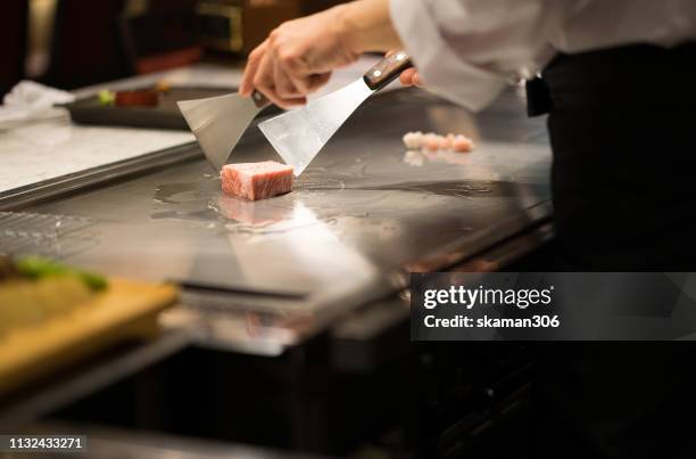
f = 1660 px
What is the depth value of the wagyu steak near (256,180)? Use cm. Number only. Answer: 191.8
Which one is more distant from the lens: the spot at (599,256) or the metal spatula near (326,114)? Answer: metal spatula near (326,114)
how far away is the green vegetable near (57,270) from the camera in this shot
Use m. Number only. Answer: 1.502
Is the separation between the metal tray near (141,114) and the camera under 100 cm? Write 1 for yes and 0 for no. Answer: 0
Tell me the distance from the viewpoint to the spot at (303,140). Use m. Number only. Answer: 2.063
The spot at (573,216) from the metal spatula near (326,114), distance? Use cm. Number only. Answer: 40.5
